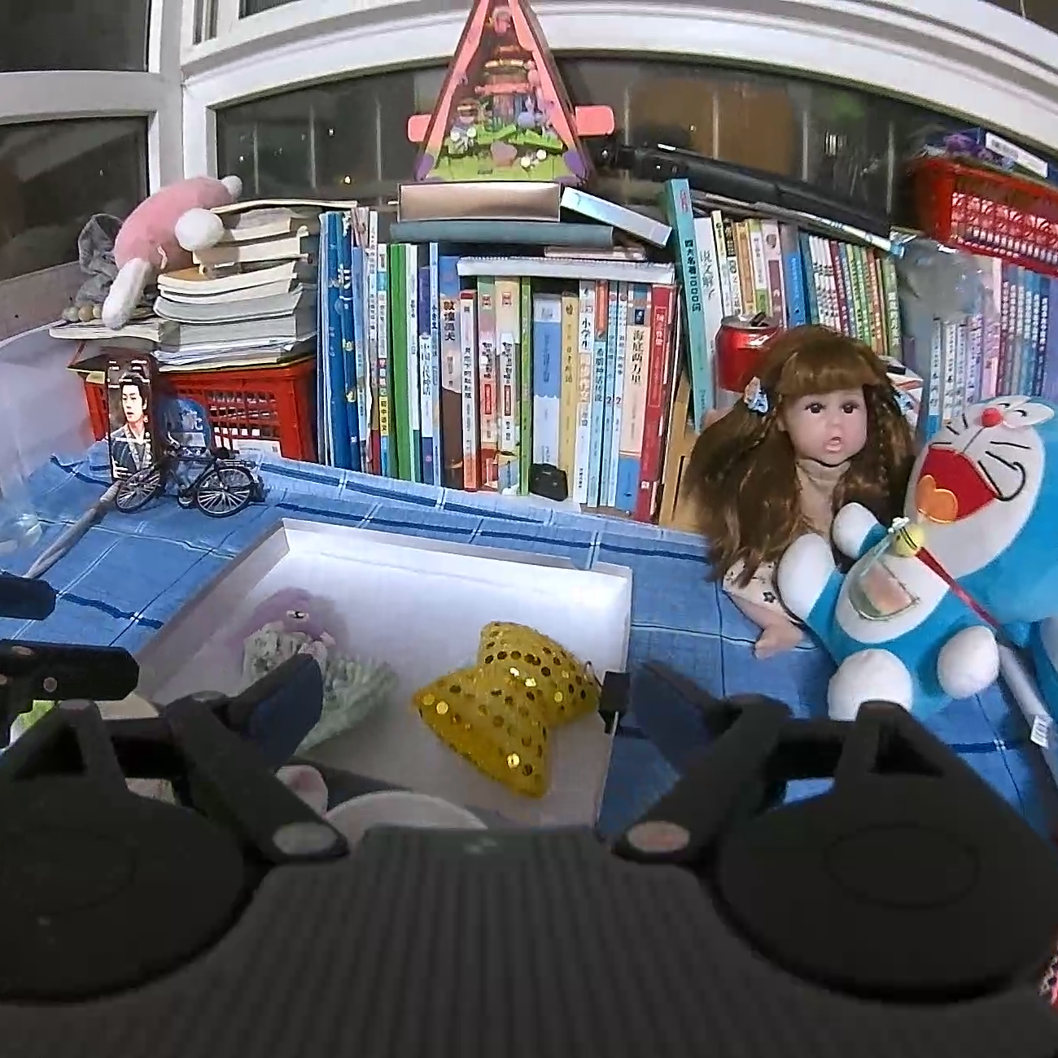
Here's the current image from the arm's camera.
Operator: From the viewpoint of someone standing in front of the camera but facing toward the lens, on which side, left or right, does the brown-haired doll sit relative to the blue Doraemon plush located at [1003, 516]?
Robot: Right.
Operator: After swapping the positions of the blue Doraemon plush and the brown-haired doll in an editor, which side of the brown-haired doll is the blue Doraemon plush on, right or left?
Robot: Left.
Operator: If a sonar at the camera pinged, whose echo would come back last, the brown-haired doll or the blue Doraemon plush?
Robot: The brown-haired doll.
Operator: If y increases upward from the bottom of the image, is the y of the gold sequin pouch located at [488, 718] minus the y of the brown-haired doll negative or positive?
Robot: Negative.
